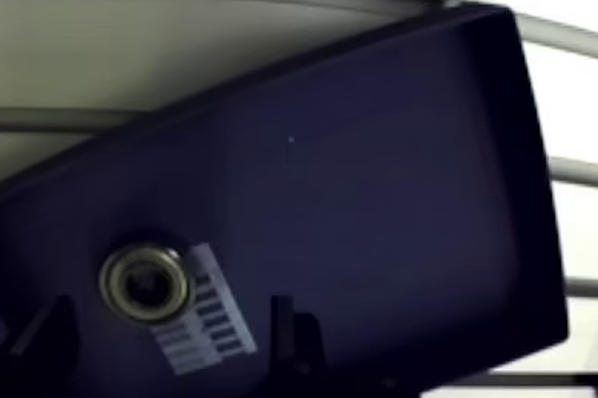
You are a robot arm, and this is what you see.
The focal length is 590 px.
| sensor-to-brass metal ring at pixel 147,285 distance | 8.4 in |
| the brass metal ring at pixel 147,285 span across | 1.3 in |
